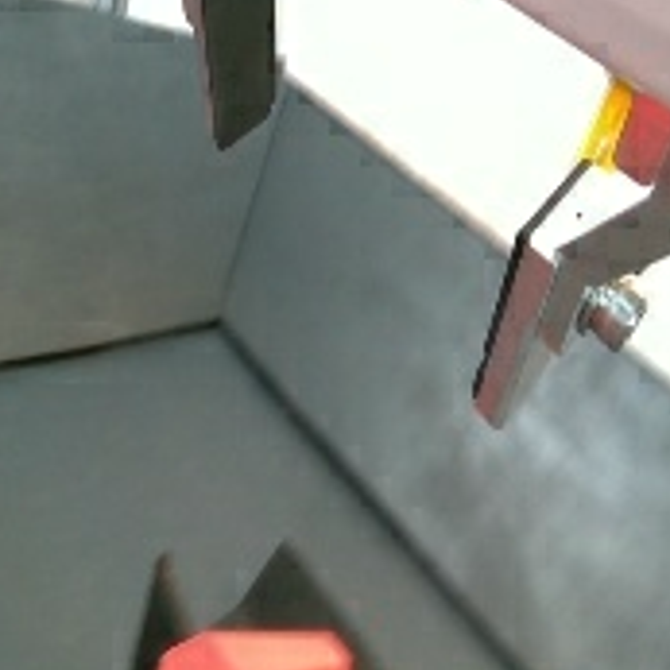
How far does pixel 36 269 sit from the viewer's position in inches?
17.09

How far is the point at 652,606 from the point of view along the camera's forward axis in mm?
407

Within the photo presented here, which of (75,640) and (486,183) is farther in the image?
(486,183)

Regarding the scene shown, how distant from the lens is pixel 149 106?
52.2cm

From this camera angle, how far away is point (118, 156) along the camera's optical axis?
1.623ft

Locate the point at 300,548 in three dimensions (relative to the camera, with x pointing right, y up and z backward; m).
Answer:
(-0.024, -0.111, -0.416)

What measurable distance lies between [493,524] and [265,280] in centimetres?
26.1

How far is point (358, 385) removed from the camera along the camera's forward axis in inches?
19.99

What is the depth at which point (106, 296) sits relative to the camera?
1.558 feet

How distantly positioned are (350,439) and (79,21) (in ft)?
1.090

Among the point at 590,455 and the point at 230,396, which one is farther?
the point at 230,396

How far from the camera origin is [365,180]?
586 mm

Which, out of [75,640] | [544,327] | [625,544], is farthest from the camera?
[625,544]

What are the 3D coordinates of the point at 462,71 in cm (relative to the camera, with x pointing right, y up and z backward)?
(12.9, 20.0, -62.1)

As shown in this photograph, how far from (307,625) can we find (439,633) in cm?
11.8

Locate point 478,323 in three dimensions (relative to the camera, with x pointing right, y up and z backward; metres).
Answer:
(0.119, 0.007, -0.509)

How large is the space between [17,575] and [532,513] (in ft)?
1.114

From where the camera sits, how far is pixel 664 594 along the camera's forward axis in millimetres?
409

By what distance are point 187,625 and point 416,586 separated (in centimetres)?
21.8

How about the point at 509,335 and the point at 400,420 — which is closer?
the point at 509,335

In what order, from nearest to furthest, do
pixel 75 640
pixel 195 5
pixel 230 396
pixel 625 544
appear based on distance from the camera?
pixel 195 5 < pixel 75 640 < pixel 625 544 < pixel 230 396

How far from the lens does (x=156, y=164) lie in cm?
52.2

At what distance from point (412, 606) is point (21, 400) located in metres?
0.289
